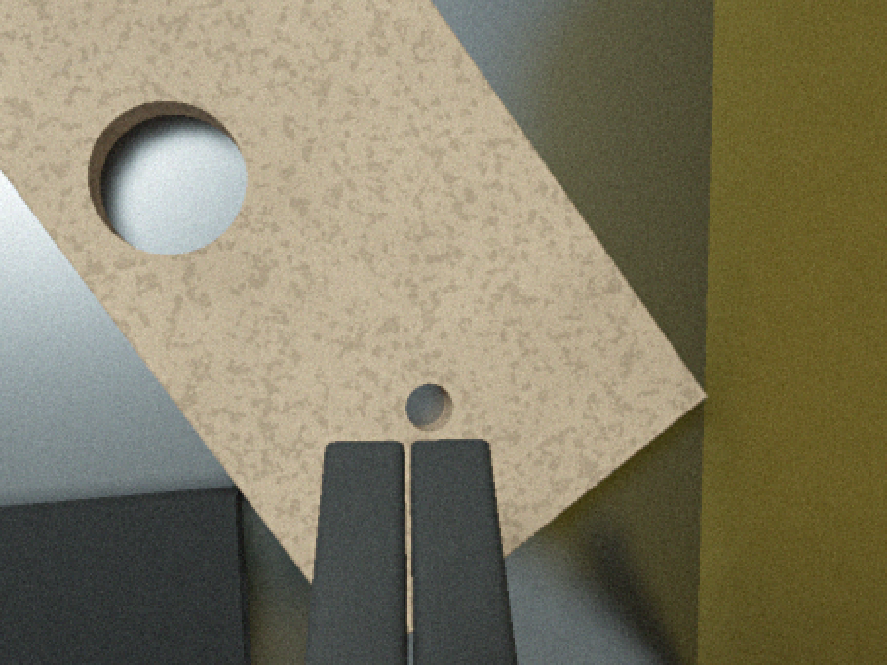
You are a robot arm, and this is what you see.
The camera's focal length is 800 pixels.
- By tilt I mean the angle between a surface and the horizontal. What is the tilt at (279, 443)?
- About 0°.
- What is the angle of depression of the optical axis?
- About 80°.
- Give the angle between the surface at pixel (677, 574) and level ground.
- About 0°.
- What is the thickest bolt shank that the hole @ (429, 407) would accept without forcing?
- About 1.0 centimeters.
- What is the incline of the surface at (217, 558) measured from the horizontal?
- About 0°.
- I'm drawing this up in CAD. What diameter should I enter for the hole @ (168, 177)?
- About 3.0 centimeters.
